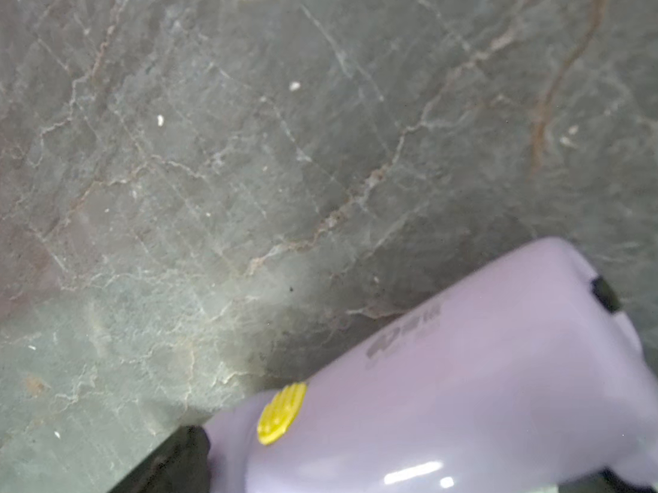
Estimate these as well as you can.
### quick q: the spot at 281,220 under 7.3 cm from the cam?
No

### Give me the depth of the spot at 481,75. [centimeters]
7.5 cm

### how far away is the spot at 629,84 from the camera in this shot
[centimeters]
6.3 cm

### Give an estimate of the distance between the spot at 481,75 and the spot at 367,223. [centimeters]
4.2 cm

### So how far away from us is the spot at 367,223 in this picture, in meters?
0.100 m

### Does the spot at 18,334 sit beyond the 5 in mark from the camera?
Yes

